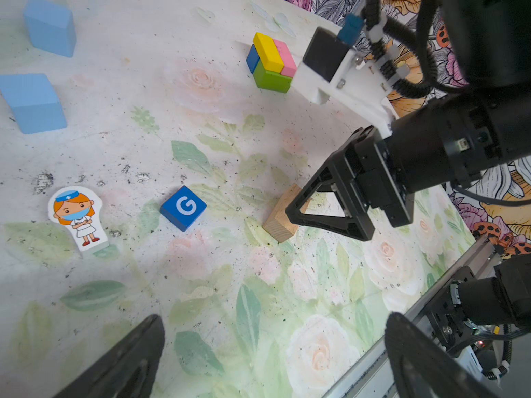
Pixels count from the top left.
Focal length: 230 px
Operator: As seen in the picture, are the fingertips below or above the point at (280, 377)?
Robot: Above
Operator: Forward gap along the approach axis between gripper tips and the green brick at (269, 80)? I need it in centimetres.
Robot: 35.5 cm
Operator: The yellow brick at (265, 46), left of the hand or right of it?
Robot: Left
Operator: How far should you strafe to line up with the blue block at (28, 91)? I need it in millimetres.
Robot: Left: 192 mm
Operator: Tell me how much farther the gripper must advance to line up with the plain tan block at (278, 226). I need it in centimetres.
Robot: 15.3 cm
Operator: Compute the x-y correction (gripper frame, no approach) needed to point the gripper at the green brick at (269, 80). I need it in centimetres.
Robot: Left: 0.6 cm, up: 7.9 cm
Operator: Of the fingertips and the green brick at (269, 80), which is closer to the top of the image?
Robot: The green brick at (269, 80)
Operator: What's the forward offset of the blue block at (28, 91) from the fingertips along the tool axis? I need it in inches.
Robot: 5.4 in
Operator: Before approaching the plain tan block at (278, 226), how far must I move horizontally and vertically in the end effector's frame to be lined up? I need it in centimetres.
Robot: Right: 0.5 cm, down: 5.4 cm
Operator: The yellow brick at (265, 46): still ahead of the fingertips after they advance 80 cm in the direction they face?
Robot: Nope
